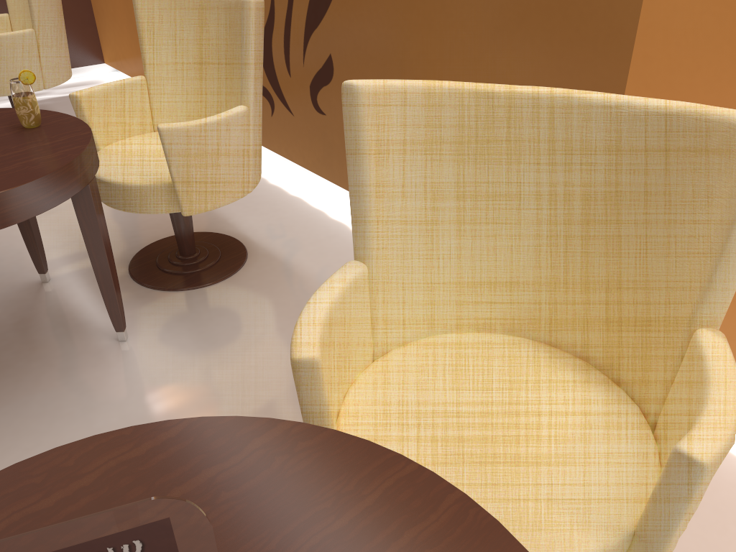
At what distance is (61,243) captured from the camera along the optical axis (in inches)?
109

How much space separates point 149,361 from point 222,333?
0.85 ft

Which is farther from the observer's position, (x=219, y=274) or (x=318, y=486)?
(x=219, y=274)

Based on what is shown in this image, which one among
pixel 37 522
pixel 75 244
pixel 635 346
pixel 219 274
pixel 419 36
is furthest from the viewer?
pixel 75 244

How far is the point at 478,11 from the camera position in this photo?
2.02 meters

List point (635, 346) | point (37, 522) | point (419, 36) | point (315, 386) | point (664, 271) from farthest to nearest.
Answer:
point (419, 36) > point (635, 346) > point (664, 271) > point (315, 386) > point (37, 522)

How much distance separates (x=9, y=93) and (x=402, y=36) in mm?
2403

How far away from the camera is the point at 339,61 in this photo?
2689 mm

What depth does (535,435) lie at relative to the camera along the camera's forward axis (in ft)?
3.77

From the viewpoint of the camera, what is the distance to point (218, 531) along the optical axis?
736mm

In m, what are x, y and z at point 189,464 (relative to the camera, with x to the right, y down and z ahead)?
(-0.23, 0.24, 0.82)

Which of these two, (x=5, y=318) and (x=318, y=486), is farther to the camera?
(x=5, y=318)

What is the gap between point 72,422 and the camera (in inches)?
72.6

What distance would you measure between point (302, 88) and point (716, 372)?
2413 millimetres

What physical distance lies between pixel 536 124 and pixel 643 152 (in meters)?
0.20

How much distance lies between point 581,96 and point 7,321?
207 cm

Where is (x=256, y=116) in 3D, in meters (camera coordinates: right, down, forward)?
(-0.39, -0.56, 2.25)

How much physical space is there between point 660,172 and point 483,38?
3.63 feet

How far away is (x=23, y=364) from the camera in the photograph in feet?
6.80

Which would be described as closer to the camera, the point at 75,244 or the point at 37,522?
the point at 37,522

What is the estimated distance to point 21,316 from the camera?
7.56 feet

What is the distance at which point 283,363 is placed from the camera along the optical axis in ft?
6.76

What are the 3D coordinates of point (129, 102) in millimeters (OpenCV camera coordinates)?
(-944, -688, 2526)
